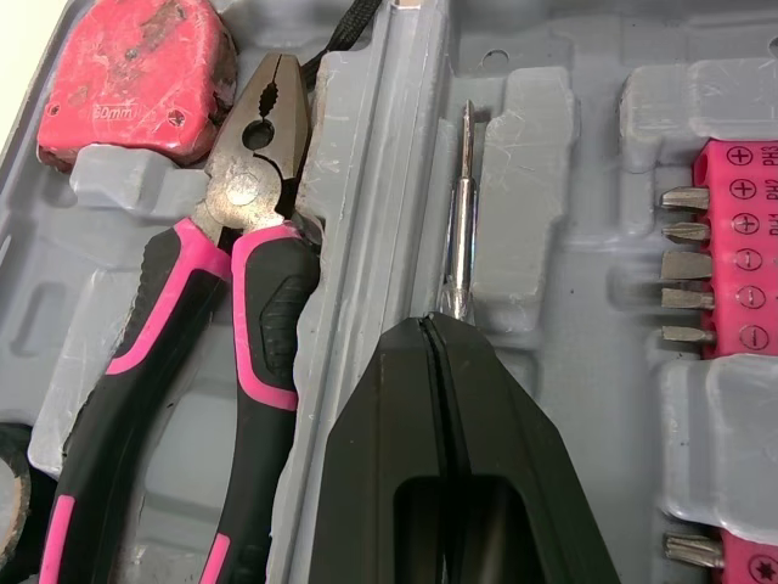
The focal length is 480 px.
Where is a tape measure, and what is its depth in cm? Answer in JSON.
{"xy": [128, 73], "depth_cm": 14.5}
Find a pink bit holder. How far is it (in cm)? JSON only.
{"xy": [743, 242], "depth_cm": 9.3}
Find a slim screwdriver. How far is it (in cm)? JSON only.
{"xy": [460, 206], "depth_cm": 11.3}
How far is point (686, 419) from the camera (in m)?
0.086
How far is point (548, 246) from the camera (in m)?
0.105
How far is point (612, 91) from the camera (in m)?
0.122
